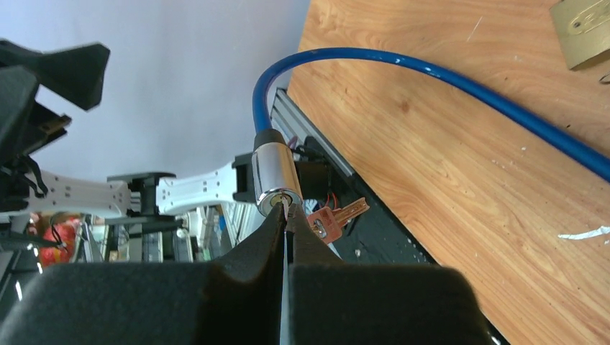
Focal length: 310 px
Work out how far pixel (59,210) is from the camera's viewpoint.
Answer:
42.7 centimetres.
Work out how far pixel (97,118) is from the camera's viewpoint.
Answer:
61.7 centimetres.
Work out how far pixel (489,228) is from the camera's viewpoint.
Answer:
27.0 centimetres.
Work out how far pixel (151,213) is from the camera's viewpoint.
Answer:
54.1 centimetres.
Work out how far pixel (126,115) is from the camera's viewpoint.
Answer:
63.3 centimetres.
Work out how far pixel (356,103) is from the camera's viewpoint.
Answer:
44.9 centimetres.
